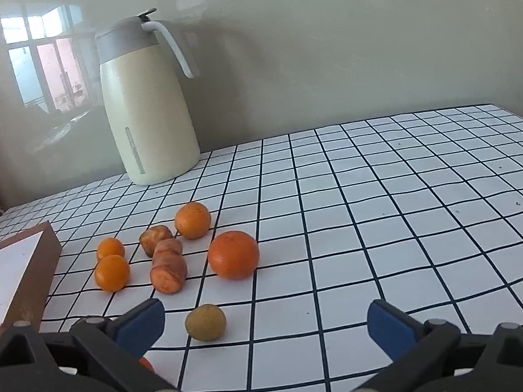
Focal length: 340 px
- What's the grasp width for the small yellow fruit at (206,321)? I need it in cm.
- 2.9 cm
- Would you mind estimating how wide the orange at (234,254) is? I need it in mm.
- 41 mm
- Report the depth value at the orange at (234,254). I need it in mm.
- 260 mm
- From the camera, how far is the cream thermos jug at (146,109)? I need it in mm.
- 458 mm
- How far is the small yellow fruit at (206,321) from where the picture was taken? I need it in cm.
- 21.4 cm
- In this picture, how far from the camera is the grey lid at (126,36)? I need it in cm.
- 40.8 cm
